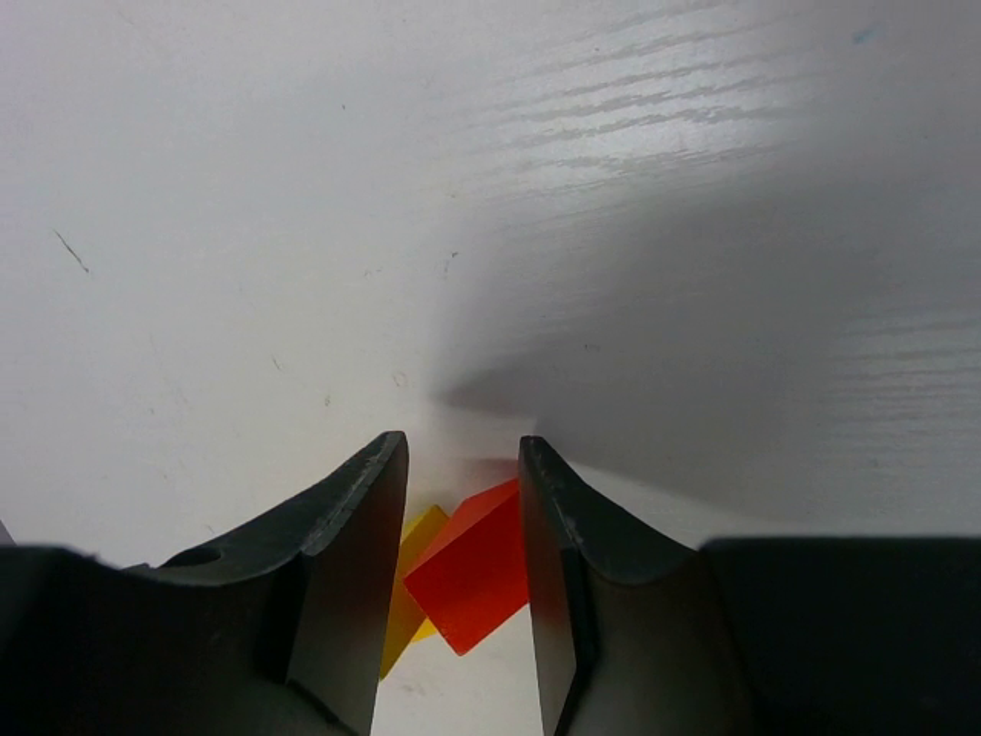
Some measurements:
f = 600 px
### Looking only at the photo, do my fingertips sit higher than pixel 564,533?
Yes.

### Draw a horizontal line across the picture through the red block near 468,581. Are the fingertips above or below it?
Above.

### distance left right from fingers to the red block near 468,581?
Right by 0.002 m.

